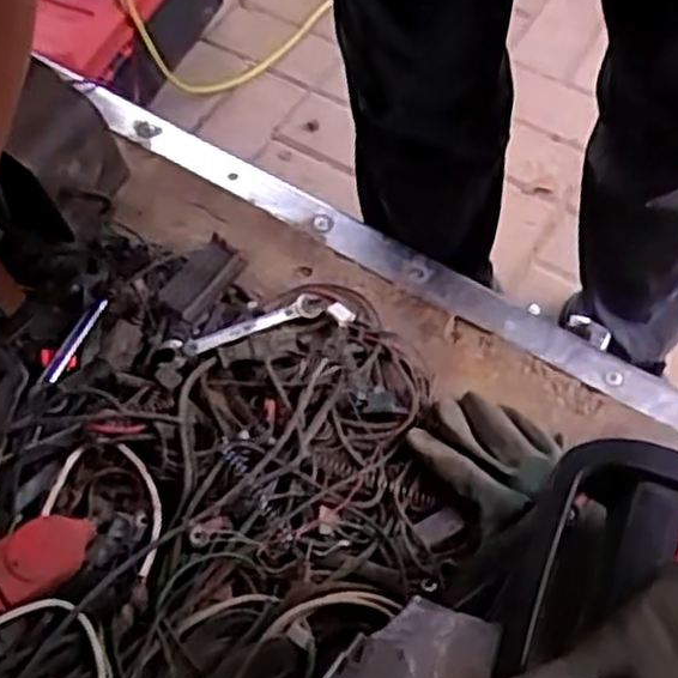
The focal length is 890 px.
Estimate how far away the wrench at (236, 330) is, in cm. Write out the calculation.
Edges: (166, 351), (323, 298)
Physical size across the view ≈ 14.3 cm
Size in pixels = √((323 - 166)² + (351 - 298)²) = 166 px
Distance from the camera = focal length · physical size / size in pixels = 890 · 14.3 / 166 = 76.7 cm
